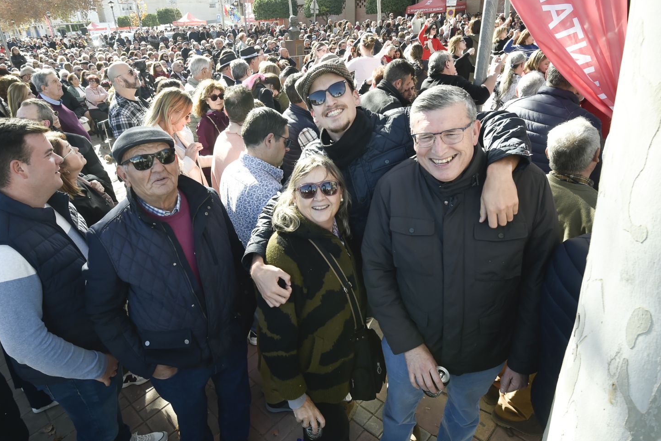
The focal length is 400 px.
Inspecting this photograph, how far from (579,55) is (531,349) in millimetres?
1358

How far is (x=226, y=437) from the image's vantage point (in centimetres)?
257

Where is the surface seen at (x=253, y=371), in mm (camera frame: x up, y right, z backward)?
(-1352, -701, -3532)

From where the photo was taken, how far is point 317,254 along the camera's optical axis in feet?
6.25

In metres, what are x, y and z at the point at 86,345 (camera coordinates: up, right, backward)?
(-0.68, -1.34, -2.08)

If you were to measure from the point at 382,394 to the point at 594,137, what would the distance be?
2.31m

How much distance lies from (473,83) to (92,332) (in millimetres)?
4157

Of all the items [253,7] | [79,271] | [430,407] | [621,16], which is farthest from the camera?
[253,7]

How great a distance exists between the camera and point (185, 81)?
34.0 feet

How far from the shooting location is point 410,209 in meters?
1.84

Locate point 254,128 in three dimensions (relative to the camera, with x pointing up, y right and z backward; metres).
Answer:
(0.60, -0.51, -2.57)

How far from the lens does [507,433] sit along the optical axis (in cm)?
291

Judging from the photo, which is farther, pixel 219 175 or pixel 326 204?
pixel 219 175

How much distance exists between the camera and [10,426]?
2.47m

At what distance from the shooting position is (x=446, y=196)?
1.80m

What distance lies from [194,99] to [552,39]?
4025mm

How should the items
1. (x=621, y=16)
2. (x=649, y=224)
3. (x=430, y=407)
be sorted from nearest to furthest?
(x=649, y=224) → (x=621, y=16) → (x=430, y=407)

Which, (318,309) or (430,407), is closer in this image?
(318,309)

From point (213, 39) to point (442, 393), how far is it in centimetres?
2396

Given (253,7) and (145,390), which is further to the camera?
(253,7)

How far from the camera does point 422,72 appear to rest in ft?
21.9

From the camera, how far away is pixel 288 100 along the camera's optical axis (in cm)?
519

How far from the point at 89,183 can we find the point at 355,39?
42.4ft
